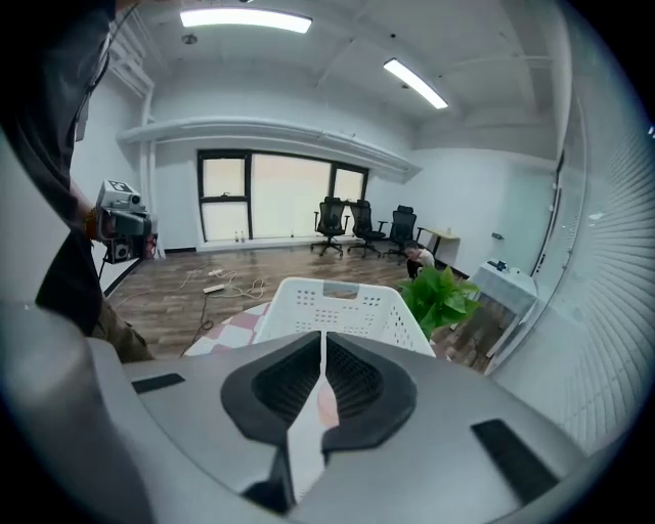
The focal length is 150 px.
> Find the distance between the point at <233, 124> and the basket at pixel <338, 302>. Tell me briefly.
That's roughly 257 centimeters.
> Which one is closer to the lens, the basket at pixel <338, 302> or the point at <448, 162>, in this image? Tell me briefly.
The nearer one is the basket at pixel <338, 302>.
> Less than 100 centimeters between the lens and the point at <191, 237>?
no
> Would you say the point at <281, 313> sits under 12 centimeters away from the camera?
no
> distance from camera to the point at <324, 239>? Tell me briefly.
Around 335 centimeters.
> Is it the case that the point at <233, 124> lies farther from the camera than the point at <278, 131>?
no
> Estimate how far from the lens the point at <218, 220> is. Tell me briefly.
The camera is 259 centimeters from the point at <218, 220>.
